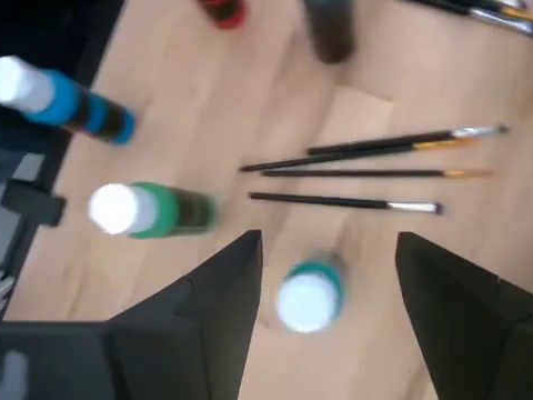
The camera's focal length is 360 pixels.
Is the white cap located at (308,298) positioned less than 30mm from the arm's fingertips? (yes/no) no
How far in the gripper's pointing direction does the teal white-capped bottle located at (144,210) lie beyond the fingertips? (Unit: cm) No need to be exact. Looks like 8cm.
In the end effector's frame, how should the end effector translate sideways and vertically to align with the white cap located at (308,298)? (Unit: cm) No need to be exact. The gripper should go 1cm to the left and 5cm down.
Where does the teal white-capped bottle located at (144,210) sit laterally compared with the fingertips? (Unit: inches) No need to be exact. Roughly 4in to the left.
